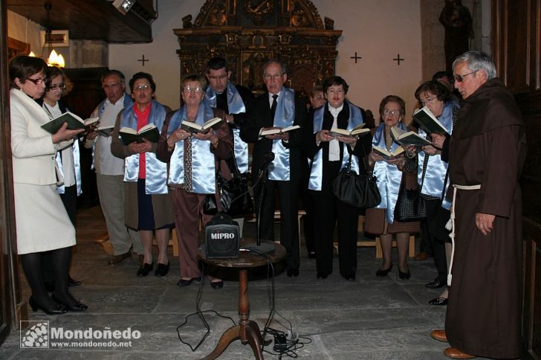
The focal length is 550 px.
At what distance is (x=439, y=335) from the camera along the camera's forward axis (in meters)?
3.49

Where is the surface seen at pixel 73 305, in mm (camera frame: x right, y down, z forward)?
(-1450, 923, 4070)

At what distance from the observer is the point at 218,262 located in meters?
2.89

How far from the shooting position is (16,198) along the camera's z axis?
3717 mm

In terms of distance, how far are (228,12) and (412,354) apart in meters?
8.50

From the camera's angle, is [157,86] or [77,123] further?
[157,86]

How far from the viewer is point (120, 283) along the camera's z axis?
15.9 feet

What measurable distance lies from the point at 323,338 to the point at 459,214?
116cm

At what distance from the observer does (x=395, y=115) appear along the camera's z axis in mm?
4906

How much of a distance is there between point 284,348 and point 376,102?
8246 mm

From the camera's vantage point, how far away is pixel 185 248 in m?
4.73

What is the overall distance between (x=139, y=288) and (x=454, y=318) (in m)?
2.64

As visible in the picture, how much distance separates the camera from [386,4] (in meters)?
10.8

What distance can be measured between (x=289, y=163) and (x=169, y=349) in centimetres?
208

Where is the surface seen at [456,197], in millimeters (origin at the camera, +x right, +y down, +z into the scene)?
(1146, 108, 3398)

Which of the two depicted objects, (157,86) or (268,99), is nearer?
(268,99)

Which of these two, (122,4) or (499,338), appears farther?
(122,4)

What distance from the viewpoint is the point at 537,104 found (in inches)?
123

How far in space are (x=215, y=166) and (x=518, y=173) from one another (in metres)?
2.45

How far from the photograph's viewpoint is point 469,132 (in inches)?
124

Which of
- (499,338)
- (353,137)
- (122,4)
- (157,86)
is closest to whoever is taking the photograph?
(499,338)

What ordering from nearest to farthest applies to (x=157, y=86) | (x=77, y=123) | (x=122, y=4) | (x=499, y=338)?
(x=499, y=338) → (x=77, y=123) → (x=122, y=4) → (x=157, y=86)

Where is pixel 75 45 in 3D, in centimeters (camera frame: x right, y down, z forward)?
(-368, -255, 1041)
